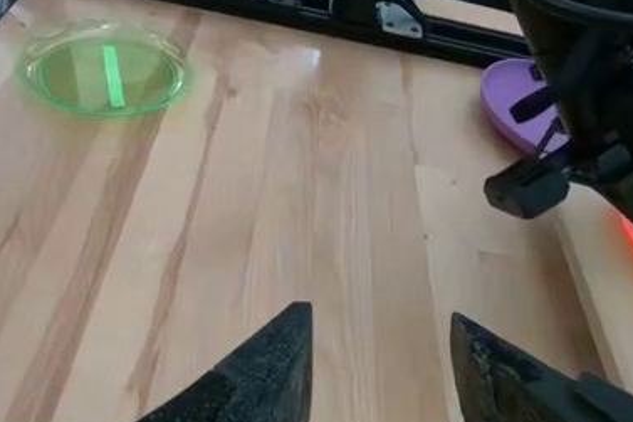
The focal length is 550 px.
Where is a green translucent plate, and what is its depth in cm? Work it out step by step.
Pixel: (104, 68)
Endpoints: (17, 68), (187, 68)
Apparent size = 187 − 17 = 170 px
Real size ≈ 15.2 cm
Depth = focal length × real size / apparent size = 550 × 15.2 / 170 = 49.2 cm
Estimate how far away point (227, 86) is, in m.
0.536
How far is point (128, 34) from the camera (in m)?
0.559
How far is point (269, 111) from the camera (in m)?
0.522
